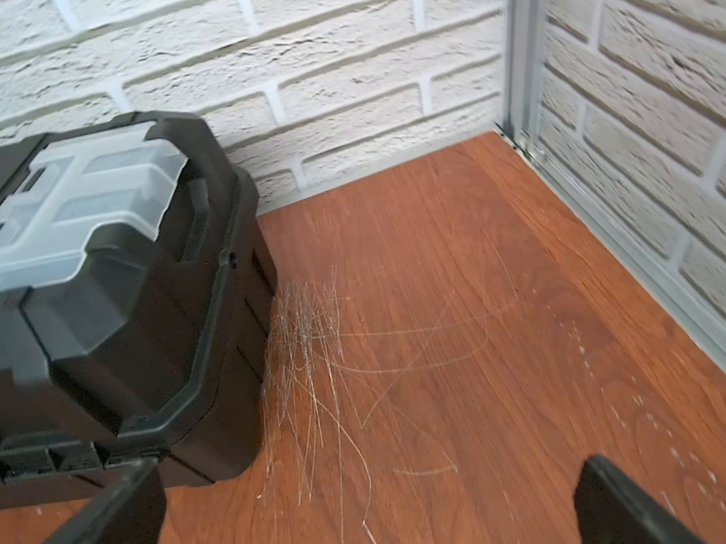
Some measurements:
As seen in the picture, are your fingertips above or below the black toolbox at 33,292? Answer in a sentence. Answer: In the picture, the fingertips are below the black toolbox at 33,292.
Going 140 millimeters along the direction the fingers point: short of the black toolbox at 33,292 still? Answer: No
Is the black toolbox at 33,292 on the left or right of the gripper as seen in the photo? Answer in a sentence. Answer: Compared with the jaws, the black toolbox at 33,292 is off to the left.
